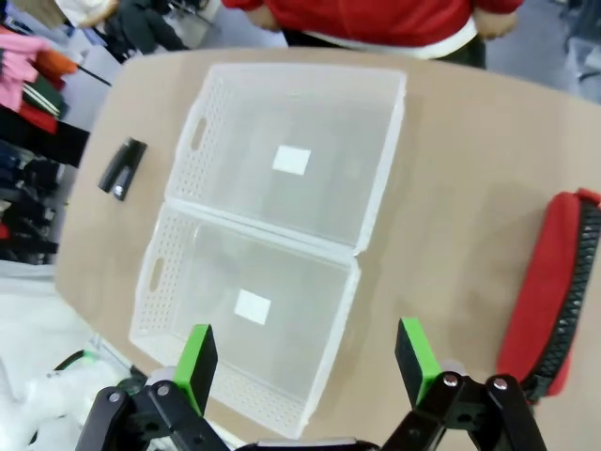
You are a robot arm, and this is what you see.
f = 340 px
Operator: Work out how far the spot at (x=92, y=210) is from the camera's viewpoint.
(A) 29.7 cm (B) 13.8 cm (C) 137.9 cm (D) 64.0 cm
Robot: (D) 64.0 cm
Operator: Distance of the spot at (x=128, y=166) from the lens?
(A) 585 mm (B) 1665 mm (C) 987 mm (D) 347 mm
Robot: (A) 585 mm
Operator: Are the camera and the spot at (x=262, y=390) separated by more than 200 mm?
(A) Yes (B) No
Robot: (A) Yes
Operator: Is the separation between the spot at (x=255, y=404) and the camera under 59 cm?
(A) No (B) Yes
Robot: (B) Yes
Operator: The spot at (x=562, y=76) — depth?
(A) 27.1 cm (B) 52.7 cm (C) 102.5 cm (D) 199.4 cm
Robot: (C) 102.5 cm
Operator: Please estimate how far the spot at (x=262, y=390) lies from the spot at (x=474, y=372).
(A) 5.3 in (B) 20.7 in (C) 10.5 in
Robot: (C) 10.5 in
